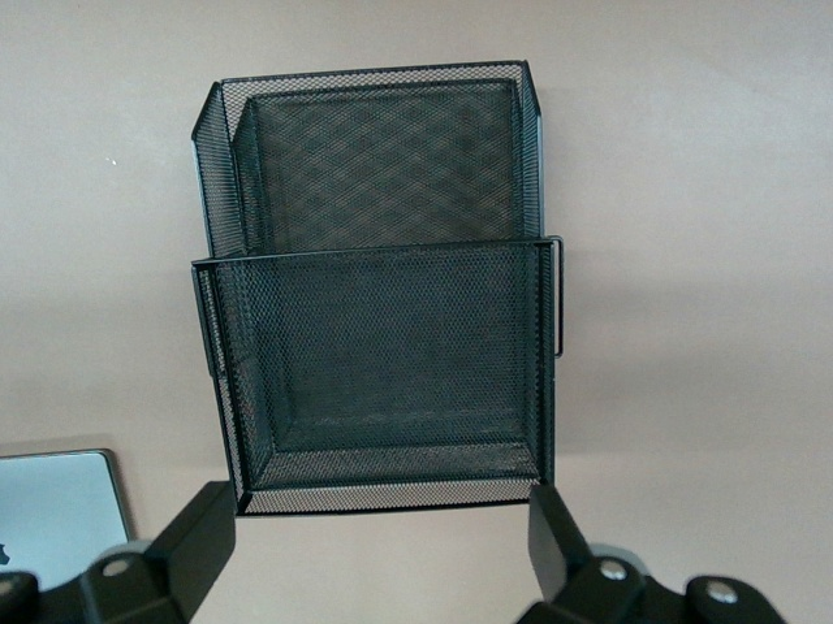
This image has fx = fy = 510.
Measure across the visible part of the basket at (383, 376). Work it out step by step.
Real span ~ 25.1 cm
Edge pixels: (216, 390), (551, 368)
Apparent span = sqrt((551 - 216)**2 + (390 - 368)**2) = 336 px
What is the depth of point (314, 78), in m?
0.41
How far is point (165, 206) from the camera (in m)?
0.48
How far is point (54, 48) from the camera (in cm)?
45.2
